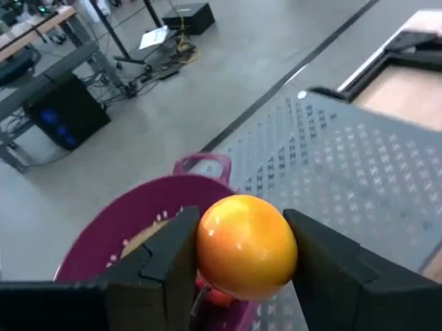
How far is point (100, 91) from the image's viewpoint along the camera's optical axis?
3098mm

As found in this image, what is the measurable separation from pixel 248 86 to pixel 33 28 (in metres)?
1.838

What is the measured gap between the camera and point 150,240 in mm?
77

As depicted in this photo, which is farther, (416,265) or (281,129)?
(281,129)

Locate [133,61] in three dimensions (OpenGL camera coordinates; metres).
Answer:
(-0.929, 1.101, -3.121)

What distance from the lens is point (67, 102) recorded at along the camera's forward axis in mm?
2439

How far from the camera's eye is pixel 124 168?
2.174 metres

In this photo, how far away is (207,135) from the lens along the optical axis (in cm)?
204.5

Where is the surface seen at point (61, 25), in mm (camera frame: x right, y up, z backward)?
(-1525, 1330, -2793)

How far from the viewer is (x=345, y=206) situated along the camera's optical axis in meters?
0.242

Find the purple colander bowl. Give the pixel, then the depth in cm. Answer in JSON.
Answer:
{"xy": [115, 241], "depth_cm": 24.0}

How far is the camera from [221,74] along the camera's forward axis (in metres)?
2.517

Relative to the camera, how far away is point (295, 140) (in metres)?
0.311

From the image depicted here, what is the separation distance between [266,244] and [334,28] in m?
2.635

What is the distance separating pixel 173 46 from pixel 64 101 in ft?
4.416

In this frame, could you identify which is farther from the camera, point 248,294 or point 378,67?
point 378,67

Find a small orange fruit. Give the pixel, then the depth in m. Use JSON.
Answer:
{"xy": [246, 247], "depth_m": 0.076}

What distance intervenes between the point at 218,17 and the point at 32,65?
7.101ft

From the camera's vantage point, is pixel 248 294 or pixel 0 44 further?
pixel 0 44
